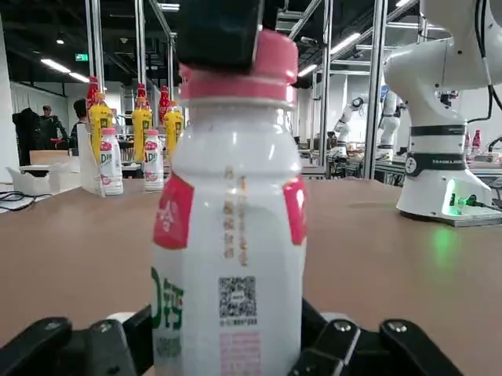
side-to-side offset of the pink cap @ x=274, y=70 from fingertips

right 0.016 m

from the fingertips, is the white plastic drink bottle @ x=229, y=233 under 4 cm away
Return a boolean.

false

